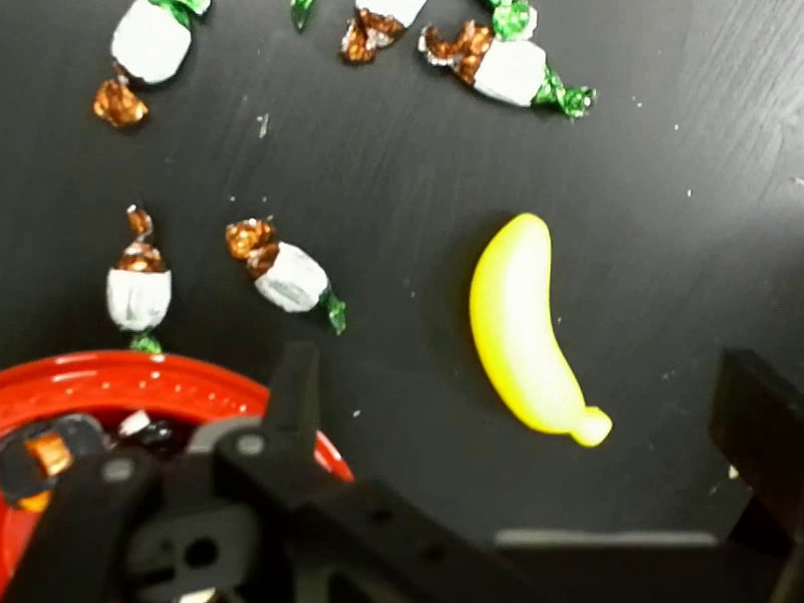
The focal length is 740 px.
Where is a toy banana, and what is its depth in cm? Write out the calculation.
Pixel: (527, 367)
Edges: (494, 235), (560, 433)
Size in the image = sqrt((560 - 494)^2 + (433 - 235)^2) = 209 px
Physical size ≈ 8.5 cm
Distance = focal length * physical size / size in the image = 740 * 8.5 / 209 = 30.1 cm
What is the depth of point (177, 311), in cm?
27.6
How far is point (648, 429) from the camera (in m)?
0.317
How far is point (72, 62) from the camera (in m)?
0.248
